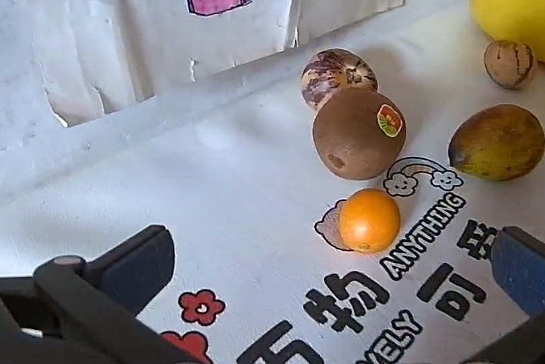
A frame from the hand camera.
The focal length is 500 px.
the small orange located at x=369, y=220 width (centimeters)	3.4
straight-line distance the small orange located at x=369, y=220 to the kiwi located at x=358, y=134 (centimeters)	5.5
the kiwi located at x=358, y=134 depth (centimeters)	29.1
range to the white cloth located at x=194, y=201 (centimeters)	27.5
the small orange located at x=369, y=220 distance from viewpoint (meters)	0.257
